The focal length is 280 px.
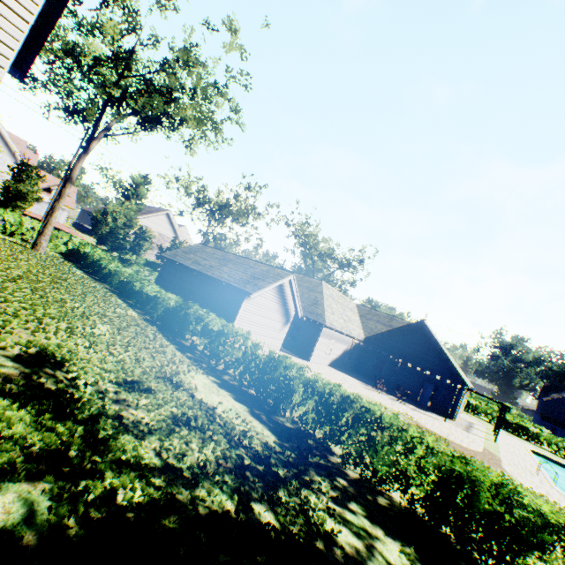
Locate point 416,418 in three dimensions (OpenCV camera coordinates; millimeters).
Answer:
(9128, 9309, 19281)

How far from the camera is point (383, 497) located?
23.8 ft

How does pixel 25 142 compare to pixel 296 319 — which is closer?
pixel 296 319

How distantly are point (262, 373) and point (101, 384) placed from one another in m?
5.52

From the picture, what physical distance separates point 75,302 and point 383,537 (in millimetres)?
10967

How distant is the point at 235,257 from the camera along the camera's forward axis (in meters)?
21.7

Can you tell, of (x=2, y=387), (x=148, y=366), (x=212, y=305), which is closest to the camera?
(x=2, y=387)

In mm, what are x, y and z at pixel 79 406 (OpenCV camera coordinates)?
(-3075, 1875, 4270)

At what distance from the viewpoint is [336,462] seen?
807 centimetres

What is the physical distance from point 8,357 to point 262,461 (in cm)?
510

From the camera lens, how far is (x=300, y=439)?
8492 mm

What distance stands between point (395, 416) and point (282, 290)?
11.7 metres

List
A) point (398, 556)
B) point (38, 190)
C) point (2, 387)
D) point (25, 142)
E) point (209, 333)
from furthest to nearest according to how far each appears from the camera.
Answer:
point (25, 142), point (38, 190), point (209, 333), point (398, 556), point (2, 387)

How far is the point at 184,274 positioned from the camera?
20828 millimetres

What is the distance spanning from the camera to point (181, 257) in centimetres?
2228

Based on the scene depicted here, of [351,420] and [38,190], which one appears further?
[38,190]

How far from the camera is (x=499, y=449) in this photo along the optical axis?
20922 mm

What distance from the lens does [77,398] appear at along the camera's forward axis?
436 cm

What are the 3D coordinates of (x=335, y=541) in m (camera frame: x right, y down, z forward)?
(0.88, 4.34, 4.73)

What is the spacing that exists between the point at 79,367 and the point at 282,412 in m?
6.63

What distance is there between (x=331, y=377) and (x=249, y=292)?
33.1 ft

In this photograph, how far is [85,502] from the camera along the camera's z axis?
2.84 meters

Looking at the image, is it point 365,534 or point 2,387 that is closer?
point 2,387
